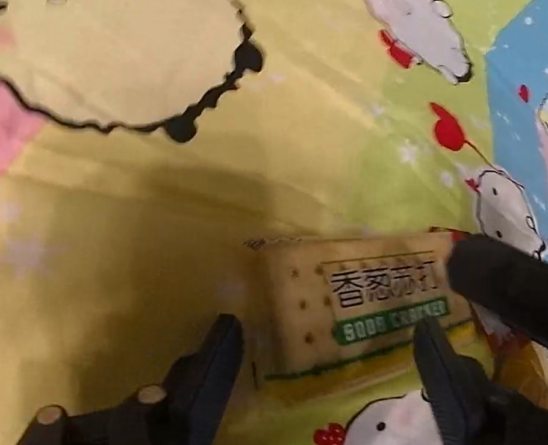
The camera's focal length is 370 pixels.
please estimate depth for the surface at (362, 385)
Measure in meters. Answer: It's about 0.118 meters away.
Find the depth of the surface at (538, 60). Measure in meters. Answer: Maybe 0.365 meters.
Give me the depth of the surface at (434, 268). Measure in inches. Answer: The depth is 6.0 inches.
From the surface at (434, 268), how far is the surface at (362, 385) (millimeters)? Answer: 65 millimeters or so.
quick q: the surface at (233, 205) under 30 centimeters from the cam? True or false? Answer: true
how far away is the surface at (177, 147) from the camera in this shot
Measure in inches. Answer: 5.3 inches.
